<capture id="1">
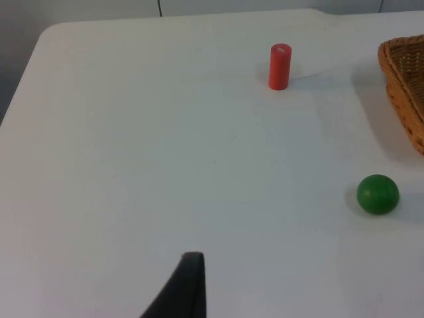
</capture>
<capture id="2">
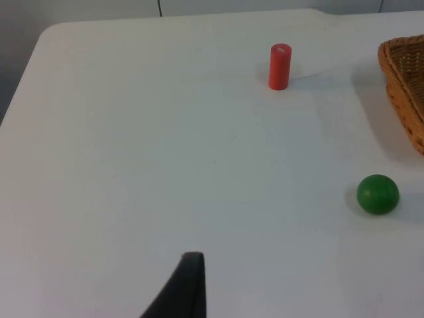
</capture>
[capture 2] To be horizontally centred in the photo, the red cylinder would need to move left.
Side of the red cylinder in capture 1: right.
